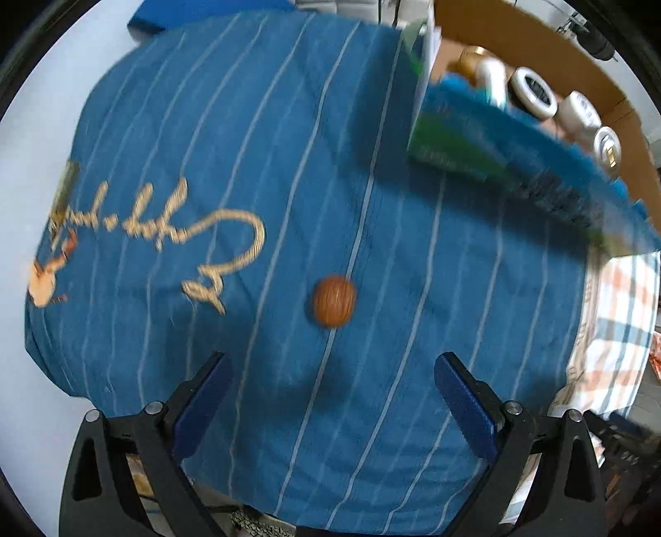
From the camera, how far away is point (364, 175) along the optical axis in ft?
0.70

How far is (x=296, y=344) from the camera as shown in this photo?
0.693 ft

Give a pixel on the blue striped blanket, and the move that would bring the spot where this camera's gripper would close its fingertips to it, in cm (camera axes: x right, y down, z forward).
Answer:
(247, 165), offset (-8.2, -13.7, 8.6)

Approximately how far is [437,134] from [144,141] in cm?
31.2

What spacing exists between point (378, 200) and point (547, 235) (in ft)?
0.62

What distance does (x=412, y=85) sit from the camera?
0.22 metres

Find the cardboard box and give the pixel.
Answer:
[537,49]

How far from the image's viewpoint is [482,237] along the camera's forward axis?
208mm

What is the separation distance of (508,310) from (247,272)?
24.2 cm

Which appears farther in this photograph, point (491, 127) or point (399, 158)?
point (399, 158)

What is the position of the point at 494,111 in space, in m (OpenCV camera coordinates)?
(0.100, -0.102, 0.115)

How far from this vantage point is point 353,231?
213 mm

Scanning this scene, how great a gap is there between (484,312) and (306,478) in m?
0.24

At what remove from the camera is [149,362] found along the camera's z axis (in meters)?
0.21

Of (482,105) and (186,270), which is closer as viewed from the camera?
(482,105)

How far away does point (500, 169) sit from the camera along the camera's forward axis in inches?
7.04

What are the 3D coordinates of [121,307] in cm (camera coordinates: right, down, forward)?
(-23.9, 3.8, 21.1)

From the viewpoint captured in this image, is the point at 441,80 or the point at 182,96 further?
the point at 182,96

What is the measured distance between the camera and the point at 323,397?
0.686 feet
